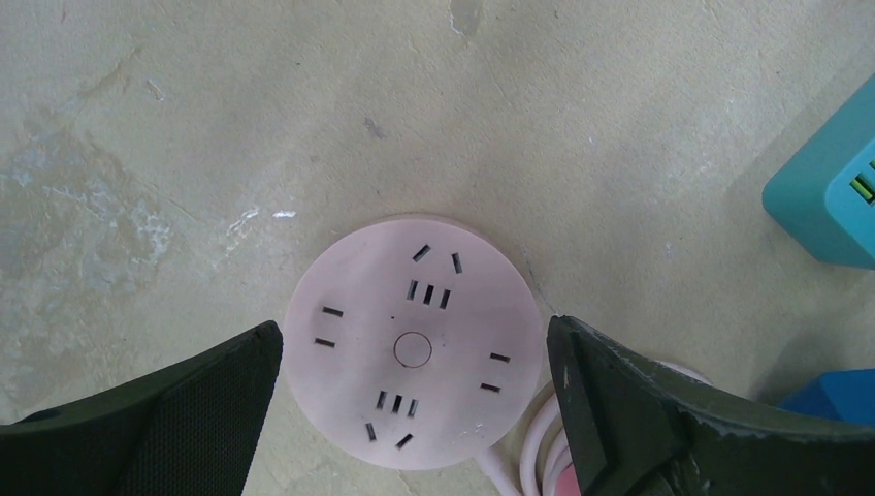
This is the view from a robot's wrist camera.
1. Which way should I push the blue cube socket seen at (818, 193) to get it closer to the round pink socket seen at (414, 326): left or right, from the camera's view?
left
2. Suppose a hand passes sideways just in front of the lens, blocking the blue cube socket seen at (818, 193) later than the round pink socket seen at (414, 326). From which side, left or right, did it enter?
left
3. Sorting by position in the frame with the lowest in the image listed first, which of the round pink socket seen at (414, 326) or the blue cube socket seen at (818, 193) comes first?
the round pink socket
